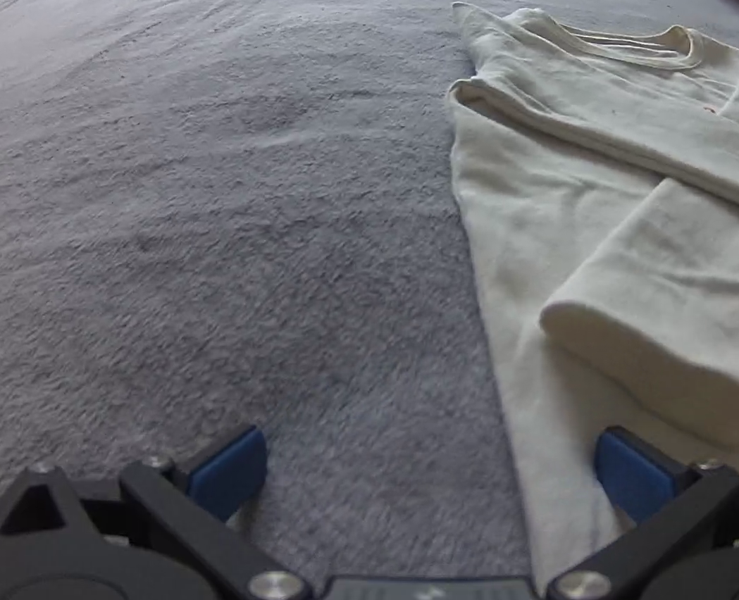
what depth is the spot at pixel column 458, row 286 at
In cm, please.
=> 19.0
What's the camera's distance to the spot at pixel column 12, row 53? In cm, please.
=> 44.4
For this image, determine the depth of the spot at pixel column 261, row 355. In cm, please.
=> 17.2
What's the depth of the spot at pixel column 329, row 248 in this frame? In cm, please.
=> 20.3
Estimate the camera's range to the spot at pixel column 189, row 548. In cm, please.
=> 6.9
